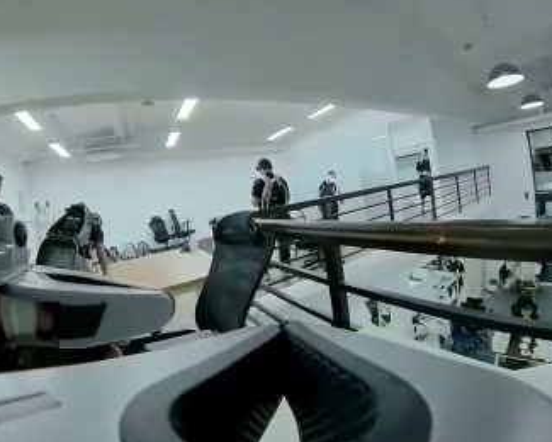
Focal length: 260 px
- Distance to the surface at (415, 68) exceeds distance to the surface at (299, 7) by how much? Use a full sentence.
- The depth gap between the surface at (299, 7) and the farther surface at (415, 68) is 1.12 m.
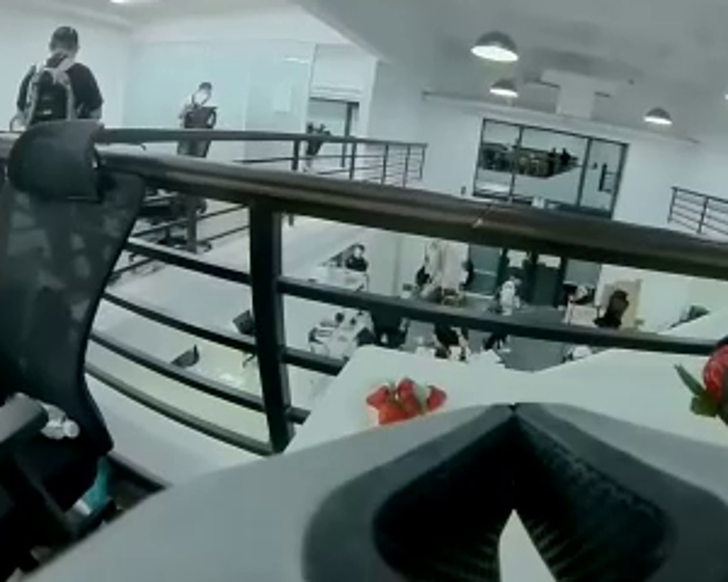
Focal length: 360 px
- Distance to the surface at (200, 25) exceeds distance to the surface at (668, 44) by how much? Use a full sentence.
- The depth gap between the surface at (668, 44) and the farther surface at (200, 25) is 1.91 m.
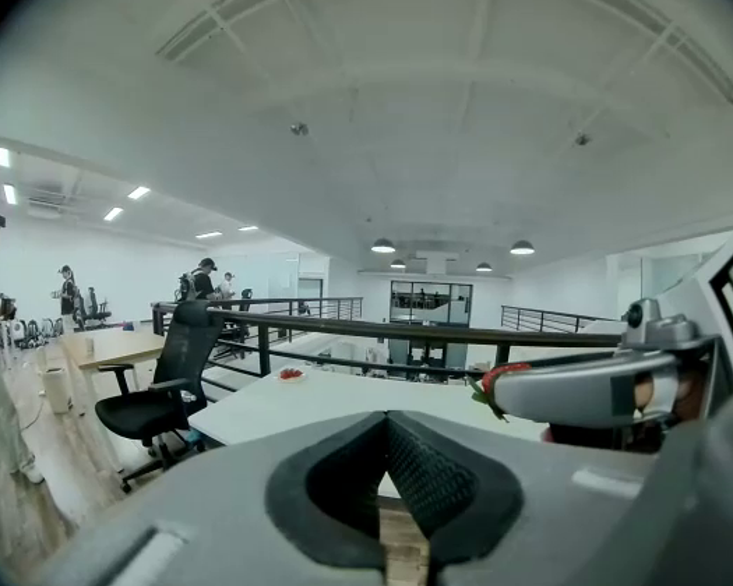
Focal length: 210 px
- Distance to the surface at (467, 314) exceeds distance to the surface at (433, 189) by how much? Use a full sentence.
- The depth gap between the surface at (433, 189) and the farther surface at (467, 314) is 3.32 m.
